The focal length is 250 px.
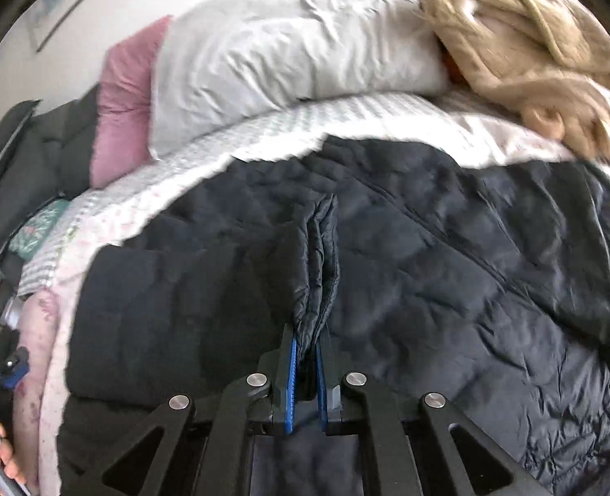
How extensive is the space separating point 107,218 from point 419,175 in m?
0.497

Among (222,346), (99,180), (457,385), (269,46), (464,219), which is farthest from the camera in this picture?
(99,180)

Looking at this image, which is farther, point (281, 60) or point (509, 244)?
point (281, 60)

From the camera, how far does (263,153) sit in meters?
0.335

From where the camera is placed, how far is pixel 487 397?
106 mm

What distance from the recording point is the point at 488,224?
0.191 m

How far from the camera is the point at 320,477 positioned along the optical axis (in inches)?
4.12

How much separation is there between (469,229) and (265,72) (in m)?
0.490

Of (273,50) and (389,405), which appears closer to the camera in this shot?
(389,405)

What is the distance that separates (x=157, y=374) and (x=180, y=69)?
664 millimetres

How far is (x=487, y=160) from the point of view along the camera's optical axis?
0.249 metres

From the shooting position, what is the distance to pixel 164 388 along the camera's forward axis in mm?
141

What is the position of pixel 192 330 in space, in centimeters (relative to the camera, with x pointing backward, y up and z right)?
(-17.0, -6.1, -8.5)

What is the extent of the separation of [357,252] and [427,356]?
106 mm

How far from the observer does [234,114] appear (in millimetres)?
496

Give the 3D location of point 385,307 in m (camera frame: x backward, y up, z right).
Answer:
(-0.176, -0.043, 0.060)

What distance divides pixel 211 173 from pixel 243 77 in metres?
0.281

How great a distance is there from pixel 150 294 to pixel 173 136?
1.532 feet

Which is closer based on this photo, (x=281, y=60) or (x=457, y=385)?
(x=457, y=385)

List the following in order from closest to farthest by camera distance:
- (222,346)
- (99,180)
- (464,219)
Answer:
(222,346) < (464,219) < (99,180)

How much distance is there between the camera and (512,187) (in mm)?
195

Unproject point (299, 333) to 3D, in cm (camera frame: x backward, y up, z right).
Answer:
(-10.4, -3.6, -0.2)

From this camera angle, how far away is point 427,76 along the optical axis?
44.0cm
